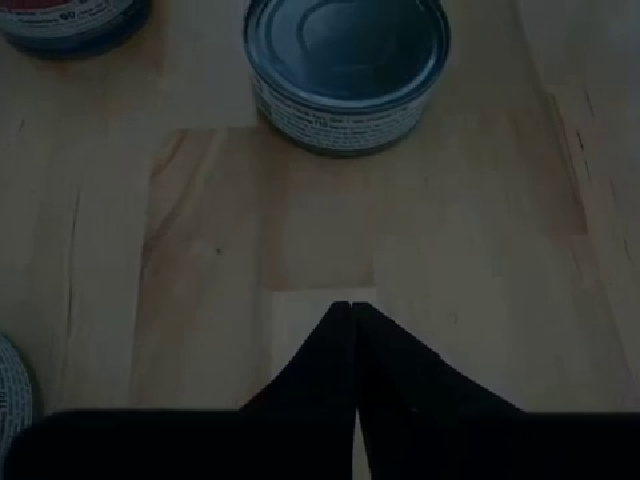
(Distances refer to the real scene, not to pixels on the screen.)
1. Can you estimate how far the point at column 538, row 67 is from the point at column 219, row 310?
19.2 cm
2. At what distance from the camera does the point at column 263, row 282 appear?
16.8 cm
3. depth of the point at column 514, row 103
20.7 cm
4. Estimate, in the real 3D scene, the distance from the point at column 263, row 282 to the point at column 34, row 250.
9.3 cm
5. Tell me the distance from the viewpoint to the point at column 219, row 310.
16.3 cm
6. Need depth of the point at column 538, row 67 from the camera.
21.6 cm
7. What is the depth value of the point at column 34, row 250?
17.0 cm
8. What is the distance between the camera and the point at column 23, row 50?
20.6 cm
